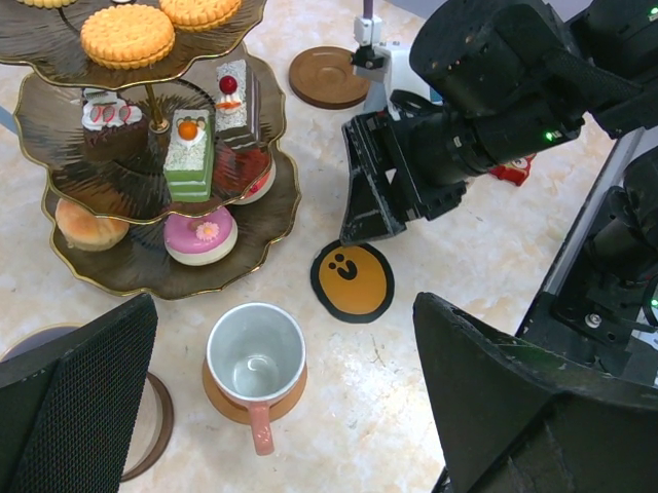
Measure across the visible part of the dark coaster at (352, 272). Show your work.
True size ≈ 8.2 cm
Edge pixels: (311, 281), (394, 281)
Apparent size = 394 − 311 = 83 px
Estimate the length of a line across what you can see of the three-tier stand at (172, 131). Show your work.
True size ≈ 19.5 cm
Edge pixels: (25, 155), (284, 113)
Apparent size = √((284 − 25)² + (155 − 113)²) = 262 px
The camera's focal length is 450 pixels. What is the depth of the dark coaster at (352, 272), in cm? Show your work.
Depth = focal length × true size / apparent size = 450 × 8.2 / 83 = 44.5 cm
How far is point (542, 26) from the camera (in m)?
0.227
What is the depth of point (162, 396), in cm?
36.9
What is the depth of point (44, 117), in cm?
33.6
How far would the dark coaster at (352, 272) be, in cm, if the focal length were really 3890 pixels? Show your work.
Depth = focal length × true size / apparent size = 3890 × 8.2 / 83 = 384.3 cm
